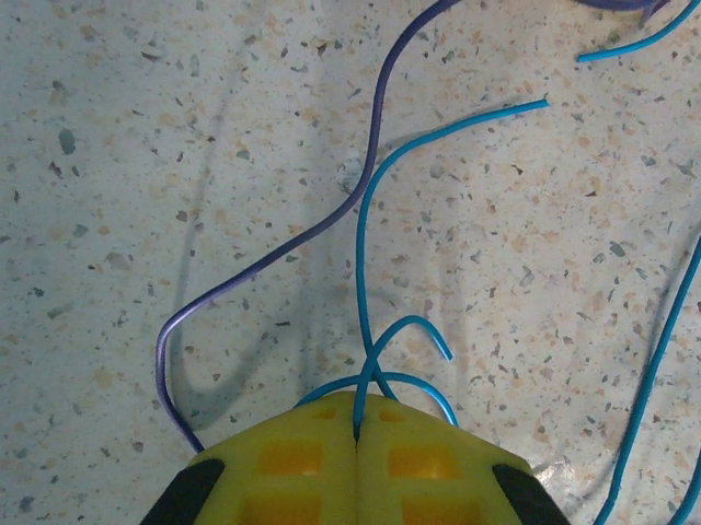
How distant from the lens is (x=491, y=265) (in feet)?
0.348

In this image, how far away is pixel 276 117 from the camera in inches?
3.94

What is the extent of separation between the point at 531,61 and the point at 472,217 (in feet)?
0.147

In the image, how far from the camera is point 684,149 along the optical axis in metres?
0.116

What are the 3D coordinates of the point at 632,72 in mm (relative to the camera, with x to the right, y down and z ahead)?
(77, -51, 115)

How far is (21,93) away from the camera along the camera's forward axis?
0.092 metres

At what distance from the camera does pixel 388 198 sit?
0.338 feet

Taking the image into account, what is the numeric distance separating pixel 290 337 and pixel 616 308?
84 millimetres

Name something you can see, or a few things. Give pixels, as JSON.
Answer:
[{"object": "blue cable", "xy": [362, 273]}, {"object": "dark violet strand", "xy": [370, 164]}]

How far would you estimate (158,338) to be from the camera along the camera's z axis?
0.308 ft

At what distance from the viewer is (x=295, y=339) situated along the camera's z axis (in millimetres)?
98

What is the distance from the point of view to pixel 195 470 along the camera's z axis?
0.062 meters

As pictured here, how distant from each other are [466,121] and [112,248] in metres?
0.089

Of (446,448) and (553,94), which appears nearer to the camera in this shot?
(446,448)

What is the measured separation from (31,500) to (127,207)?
65 mm

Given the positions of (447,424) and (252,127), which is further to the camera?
(252,127)

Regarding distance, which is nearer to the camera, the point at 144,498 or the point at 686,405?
the point at 144,498

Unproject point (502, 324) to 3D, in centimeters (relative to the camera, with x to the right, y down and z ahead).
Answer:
(3.8, 1.5, 10.6)
